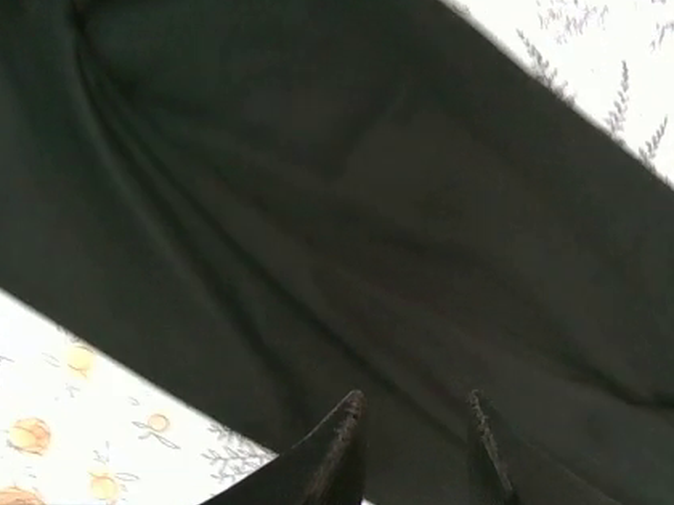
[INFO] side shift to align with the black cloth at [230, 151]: 0.07 meters left
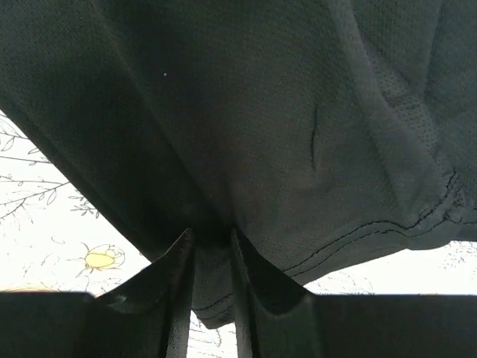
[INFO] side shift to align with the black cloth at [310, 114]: 0.03 meters right
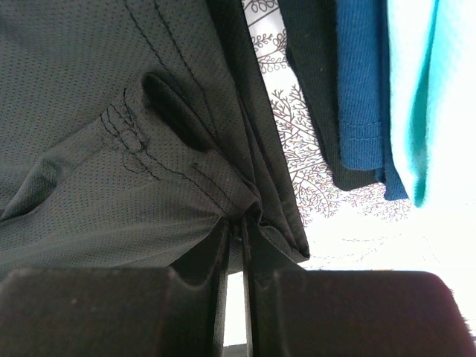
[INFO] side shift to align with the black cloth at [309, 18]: 0.02 meters right
